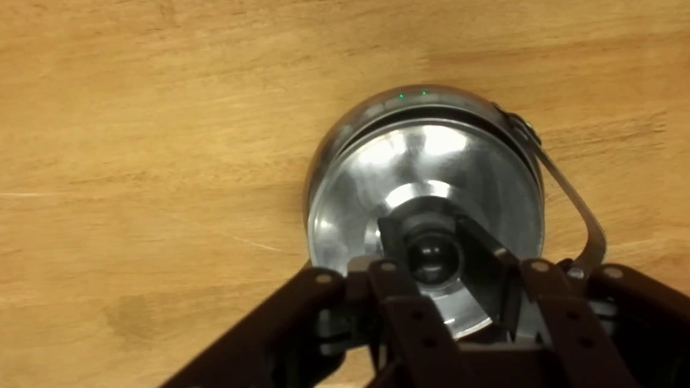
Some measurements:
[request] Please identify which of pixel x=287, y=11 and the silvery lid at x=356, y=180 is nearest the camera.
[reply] the silvery lid at x=356, y=180
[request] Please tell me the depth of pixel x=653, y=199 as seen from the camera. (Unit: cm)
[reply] around 25.2 cm
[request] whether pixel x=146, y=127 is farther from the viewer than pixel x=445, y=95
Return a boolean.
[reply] true
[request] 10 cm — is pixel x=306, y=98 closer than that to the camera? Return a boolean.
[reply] false
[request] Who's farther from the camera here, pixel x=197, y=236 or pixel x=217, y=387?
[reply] pixel x=197, y=236
